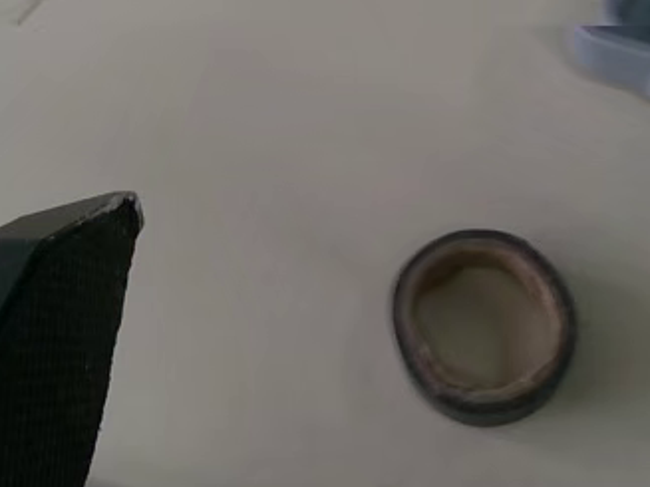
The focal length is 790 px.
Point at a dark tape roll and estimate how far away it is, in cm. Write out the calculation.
Position in the image: (470, 402)
Edge pixels: (454, 232), (517, 421)
Span in pixels = sqrt((517 - 454)**2 + (421 - 232)**2) = 199 px
Real span ~ 4.5 cm
Depth = focal length * real span / span in pixels = 790 * 4.5 / 199 = 17.9 cm
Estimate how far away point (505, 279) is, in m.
0.188
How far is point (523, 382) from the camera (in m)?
0.168
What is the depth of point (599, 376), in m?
0.173
